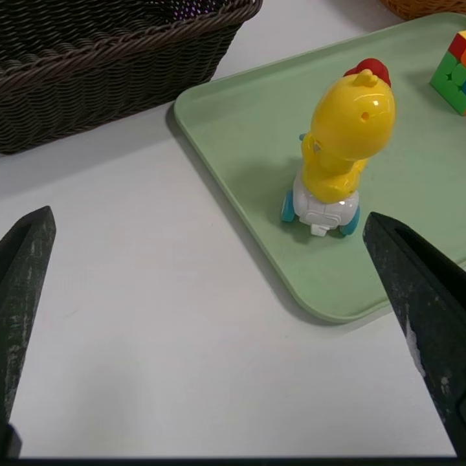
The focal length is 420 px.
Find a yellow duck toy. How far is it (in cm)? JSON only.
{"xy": [353, 118], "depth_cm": 24.9}
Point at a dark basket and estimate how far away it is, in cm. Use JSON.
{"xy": [37, 68], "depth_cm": 29.2}
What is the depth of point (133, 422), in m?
0.258
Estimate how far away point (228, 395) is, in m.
0.267
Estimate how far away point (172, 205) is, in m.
0.351
